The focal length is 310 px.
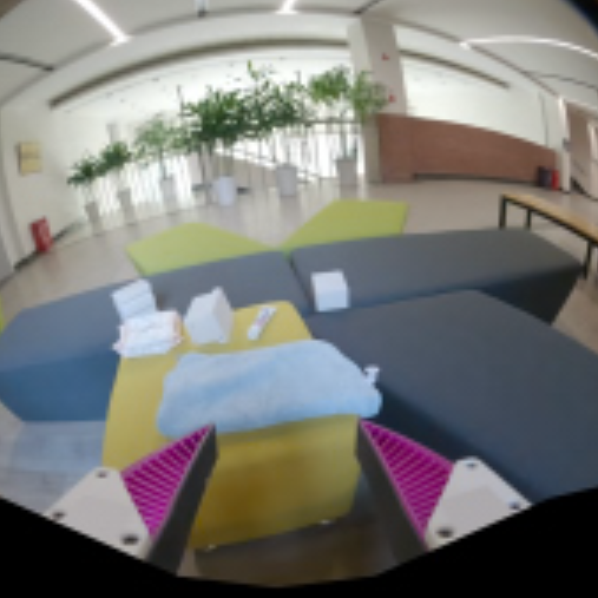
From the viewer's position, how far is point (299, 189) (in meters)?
4.515

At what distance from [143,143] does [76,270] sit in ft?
11.934

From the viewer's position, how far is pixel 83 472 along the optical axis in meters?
0.721

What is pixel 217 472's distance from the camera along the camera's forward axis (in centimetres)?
37.2

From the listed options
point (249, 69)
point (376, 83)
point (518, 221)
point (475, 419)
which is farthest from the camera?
point (376, 83)

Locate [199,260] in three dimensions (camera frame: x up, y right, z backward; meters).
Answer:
(0.160, -0.397, -1.199)

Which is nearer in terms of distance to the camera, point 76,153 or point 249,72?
point 249,72

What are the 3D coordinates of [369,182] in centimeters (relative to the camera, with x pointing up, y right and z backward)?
(184.5, 113.9, -457.5)

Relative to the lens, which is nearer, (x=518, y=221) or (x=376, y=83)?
(x=518, y=221)

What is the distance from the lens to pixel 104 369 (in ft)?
2.557

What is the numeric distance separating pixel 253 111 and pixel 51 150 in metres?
4.305

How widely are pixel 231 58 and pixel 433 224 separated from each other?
529.0 centimetres

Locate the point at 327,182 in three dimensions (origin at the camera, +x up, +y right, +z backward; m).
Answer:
(1.920, 0.487, -4.837)

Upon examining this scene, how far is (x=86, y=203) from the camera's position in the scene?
16.235 feet

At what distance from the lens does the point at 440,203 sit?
3.307 m

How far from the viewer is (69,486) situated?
25.83 inches

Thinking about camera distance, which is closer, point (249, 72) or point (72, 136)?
point (249, 72)

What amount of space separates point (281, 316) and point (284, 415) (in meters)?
0.299

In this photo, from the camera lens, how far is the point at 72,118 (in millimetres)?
4602

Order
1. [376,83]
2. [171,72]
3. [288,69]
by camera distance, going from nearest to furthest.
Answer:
[376,83] < [171,72] < [288,69]

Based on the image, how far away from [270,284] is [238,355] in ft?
1.389

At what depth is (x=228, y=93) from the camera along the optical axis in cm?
334.9

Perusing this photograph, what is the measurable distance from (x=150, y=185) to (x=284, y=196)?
10.471 ft
